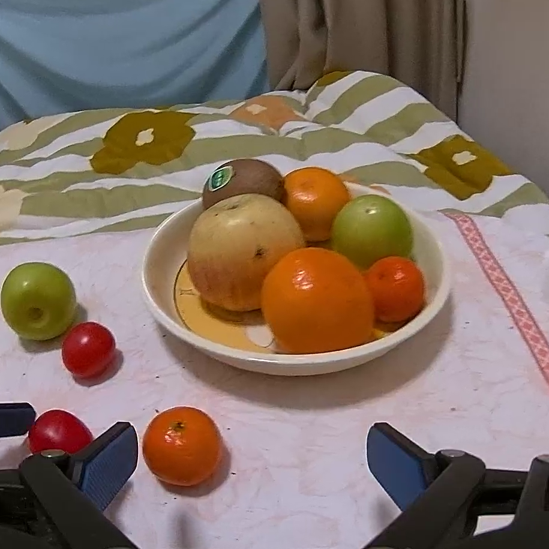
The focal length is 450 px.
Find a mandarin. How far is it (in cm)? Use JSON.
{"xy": [183, 447], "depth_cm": 19.1}
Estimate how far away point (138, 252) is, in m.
0.35
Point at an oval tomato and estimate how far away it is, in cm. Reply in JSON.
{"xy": [57, 429], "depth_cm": 20.2}
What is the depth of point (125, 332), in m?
0.28
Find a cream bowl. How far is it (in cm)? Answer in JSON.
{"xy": [291, 364], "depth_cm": 21.0}
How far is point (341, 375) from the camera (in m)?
0.24
